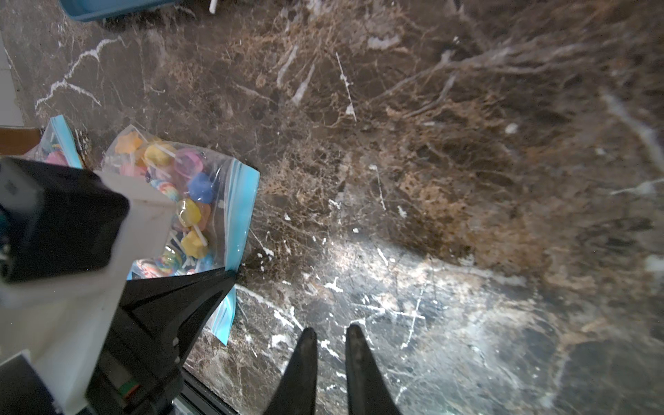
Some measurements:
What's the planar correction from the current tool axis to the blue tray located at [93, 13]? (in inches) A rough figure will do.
8 left / 5 up

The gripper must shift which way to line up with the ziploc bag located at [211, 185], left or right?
left

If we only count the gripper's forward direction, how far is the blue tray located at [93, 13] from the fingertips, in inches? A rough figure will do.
7

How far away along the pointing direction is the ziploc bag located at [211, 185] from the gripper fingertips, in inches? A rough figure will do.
4

